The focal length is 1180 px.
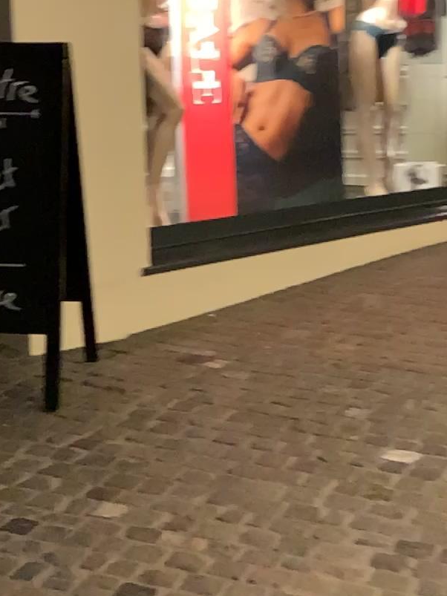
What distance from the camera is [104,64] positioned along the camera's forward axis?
15.6ft

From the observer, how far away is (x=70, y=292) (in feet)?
15.2

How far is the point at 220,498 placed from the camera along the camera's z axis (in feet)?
10.7

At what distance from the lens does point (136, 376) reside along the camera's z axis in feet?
14.3

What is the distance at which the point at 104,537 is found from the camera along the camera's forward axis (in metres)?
3.02

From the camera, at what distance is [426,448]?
3.58 metres
